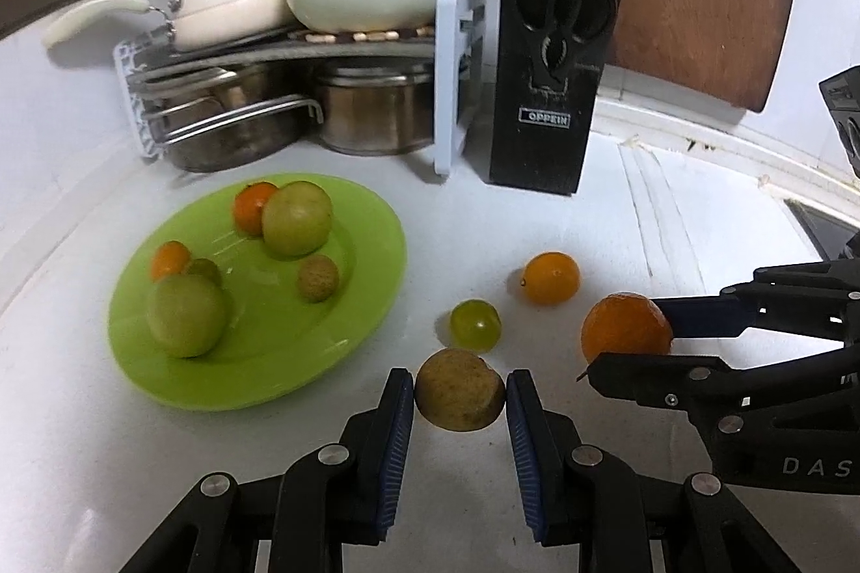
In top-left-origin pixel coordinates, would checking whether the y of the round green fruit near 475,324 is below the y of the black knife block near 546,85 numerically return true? No.
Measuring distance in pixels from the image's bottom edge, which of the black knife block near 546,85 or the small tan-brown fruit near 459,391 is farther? The black knife block.
